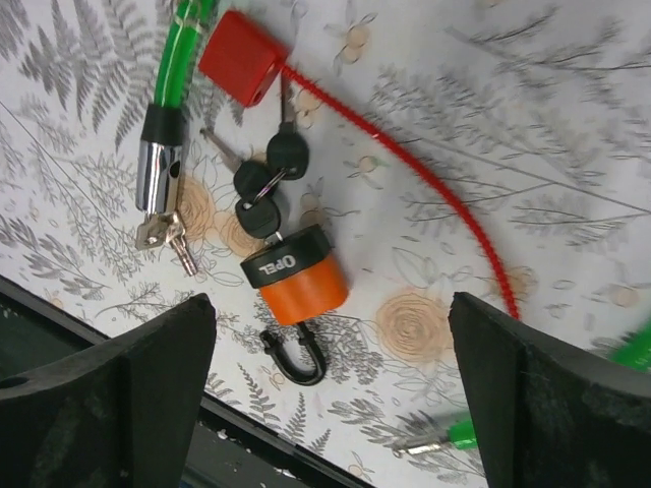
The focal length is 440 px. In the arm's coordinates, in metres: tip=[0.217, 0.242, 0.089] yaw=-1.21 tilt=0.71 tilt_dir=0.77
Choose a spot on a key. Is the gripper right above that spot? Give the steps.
Key: at (287, 151)
Going straight down, the gripper lands at: (386, 248)
Error right in the image ≈ -0.050 m
Error up in the image ≈ 0.049 m
Image right, in the arm's axes = (cos(yaw), sin(yaw)) = (cos(-1.21), sin(-1.21)) = (0.353, -0.936)
Image up, in the arm's axes = (-sin(yaw), cos(yaw)) = (0.936, 0.353)
Move = error right × image right + error up × image up = -0.050 × (0.353, -0.936) + 0.049 × (0.936, 0.353) = (0.028, 0.064) m
New position = tip + move = (0.217, 0.242) + (0.028, 0.064) = (0.245, 0.306) m
Length of the move = √(0.028² + 0.064²) = 0.070 m
Lined up (within 0.02 m)? 0.070 ≥ 0.02, so no
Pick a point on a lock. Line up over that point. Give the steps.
Lock: at (293, 269)
Going straight down, the gripper lands at: (386, 248)
Error right in the image ≈ -0.041 m
Error up in the image ≈ -0.008 m
Image right, in the arm's axes = (cos(yaw), sin(yaw)) = (cos(-1.21), sin(-1.21)) = (0.353, -0.936)
Image up, in the arm's axes = (-sin(yaw), cos(yaw)) = (0.936, 0.353)
Move = error right × image right + error up × image up = -0.041 × (0.353, -0.936) + (-0.008) × (0.936, 0.353) = (-0.022, 0.036) m
New position = tip + move = (0.217, 0.242) + (-0.022, 0.036) = (0.195, 0.278) m
Length of the move = √((-0.022)² + 0.036²) = 0.042 m
Lined up to begin with (within 0.02 m)? 0.042 ≥ 0.02, so no
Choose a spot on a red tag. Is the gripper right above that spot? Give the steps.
Red tag: at (245, 56)
Going straight down, the gripper lands at: (386, 248)
Error right in the image ≈ -0.062 m
Error up in the image ≈ 0.093 m
Image right, in the arm's axes = (cos(yaw), sin(yaw)) = (cos(-1.21), sin(-1.21)) = (0.353, -0.936)
Image up, in the arm's axes = (-sin(yaw), cos(yaw)) = (0.936, 0.353)
Move = error right × image right + error up × image up = -0.062 × (0.353, -0.936) + 0.093 × (0.936, 0.353) = (0.065, 0.091) m
New position = tip + move = (0.217, 0.242) + (0.065, 0.091) = (0.282, 0.333) m
Length of the move = √(0.065² + 0.091²) = 0.112 m
Lined up (within 0.02 m)? 0.112 ≥ 0.02, so no
